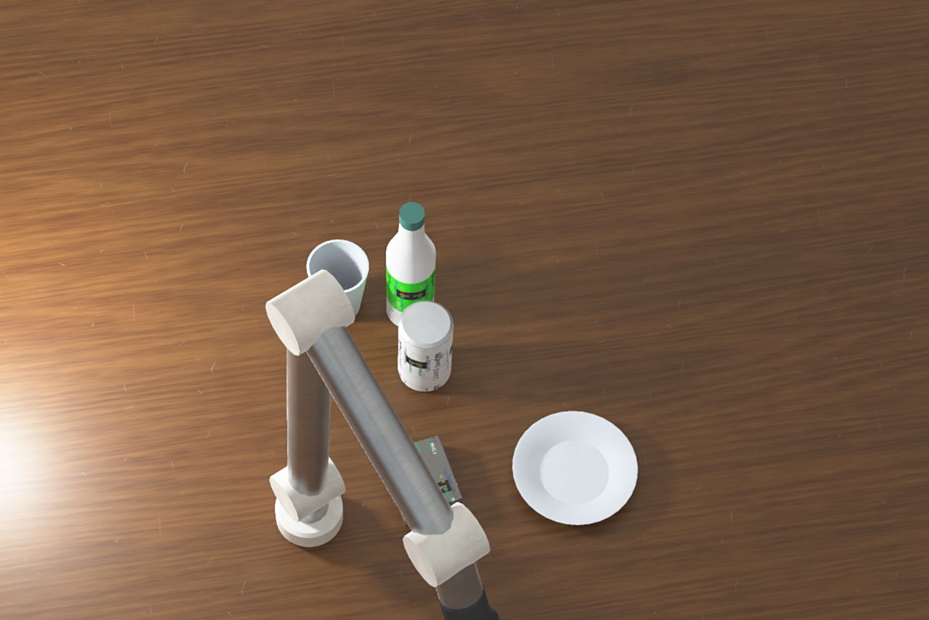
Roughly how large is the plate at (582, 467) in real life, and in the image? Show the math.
Real size: about 15.1 cm
Opposite edges: (512, 467), (636, 467)
Size in the image = 636 - 512 = 124 px
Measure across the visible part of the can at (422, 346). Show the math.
Real size: about 6.4 cm
Opposite edges: (398, 346), (451, 346)
Size in the image = 451 - 398 = 53 px
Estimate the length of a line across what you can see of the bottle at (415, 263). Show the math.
Real size: about 5.9 cm
Opposite edges: (386, 263), (434, 264)
Size in the image = sqrt((434 - 386)^2 + (264 - 263)^2) = 48 px
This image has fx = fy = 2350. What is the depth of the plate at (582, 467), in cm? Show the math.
Distance from the camera = focal length * real size / size in the image = 2350 * 15.1 / 124 = 286.2 cm
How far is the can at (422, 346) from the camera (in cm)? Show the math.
Distance from the camera = focal length * real size / size in the image = 2350 * 6.4 / 53 = 283.8 cm
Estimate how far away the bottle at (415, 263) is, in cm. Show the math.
Distance from the camera = focal length * real size / size in the image = 2350 * 5.9 / 48 = 288.9 cm
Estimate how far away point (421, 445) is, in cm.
284.7
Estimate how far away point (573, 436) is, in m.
2.883
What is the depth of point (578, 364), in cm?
293.9
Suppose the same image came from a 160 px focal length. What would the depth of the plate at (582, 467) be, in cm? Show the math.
Distance from the camera = focal length * real size / size in the image = 160 * 15.1 / 124 = 19.5 cm
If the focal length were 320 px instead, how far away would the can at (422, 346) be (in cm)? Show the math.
Distance from the camera = focal length * real size / size in the image = 320 * 6.4 / 53 = 38.6 cm
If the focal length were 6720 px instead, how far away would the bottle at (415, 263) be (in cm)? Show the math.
Distance from the camera = focal length * real size / size in the image = 6720 * 5.9 / 48 = 826.0 cm
